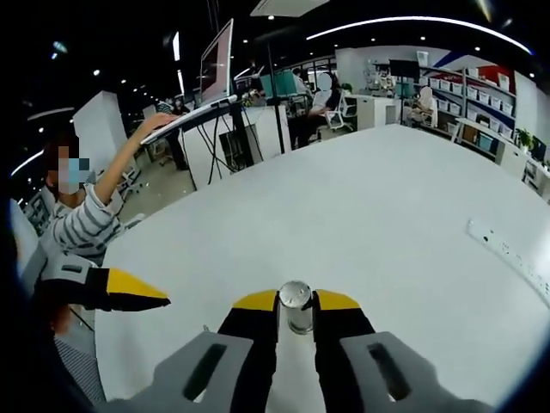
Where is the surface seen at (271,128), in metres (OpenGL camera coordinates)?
(-0.146, 0.850, -1.758)

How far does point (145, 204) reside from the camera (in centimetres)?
198.1

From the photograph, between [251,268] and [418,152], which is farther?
[418,152]

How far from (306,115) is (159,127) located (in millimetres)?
1997

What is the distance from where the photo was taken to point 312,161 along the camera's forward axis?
16.11 inches

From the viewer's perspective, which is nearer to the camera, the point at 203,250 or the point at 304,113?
the point at 203,250

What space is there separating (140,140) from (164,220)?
0.618ft

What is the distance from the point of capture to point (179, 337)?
0.130 metres

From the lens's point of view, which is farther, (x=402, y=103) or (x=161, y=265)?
(x=402, y=103)

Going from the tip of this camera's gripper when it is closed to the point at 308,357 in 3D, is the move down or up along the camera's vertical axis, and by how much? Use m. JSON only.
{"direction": "down", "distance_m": 0.061}

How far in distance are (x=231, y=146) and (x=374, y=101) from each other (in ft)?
7.876

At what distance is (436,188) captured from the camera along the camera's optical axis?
0.265 metres

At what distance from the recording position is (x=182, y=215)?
0.307 meters

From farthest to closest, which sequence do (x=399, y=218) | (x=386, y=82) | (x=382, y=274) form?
(x=386, y=82), (x=399, y=218), (x=382, y=274)

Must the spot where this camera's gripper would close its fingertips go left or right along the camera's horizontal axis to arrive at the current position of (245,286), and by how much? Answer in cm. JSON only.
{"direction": "left", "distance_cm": 4.8}

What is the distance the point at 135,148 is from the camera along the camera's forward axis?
27.4cm

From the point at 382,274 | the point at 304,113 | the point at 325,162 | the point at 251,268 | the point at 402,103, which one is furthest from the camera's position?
the point at 402,103

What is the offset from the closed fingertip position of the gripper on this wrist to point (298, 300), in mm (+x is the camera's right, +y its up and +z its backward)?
(4, 6, 23)

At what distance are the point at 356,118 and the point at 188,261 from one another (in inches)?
137.64

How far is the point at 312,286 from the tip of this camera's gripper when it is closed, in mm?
54

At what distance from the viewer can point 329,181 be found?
32.6cm

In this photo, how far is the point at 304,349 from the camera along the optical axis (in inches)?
4.74

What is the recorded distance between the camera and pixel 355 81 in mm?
3915

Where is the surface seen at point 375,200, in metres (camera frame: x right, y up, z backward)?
(0.142, 0.016, -0.266)

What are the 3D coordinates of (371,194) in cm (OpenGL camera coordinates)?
(14.2, 2.6, -27.8)

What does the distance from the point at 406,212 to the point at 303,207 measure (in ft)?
0.532

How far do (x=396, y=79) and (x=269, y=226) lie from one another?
4.404 m
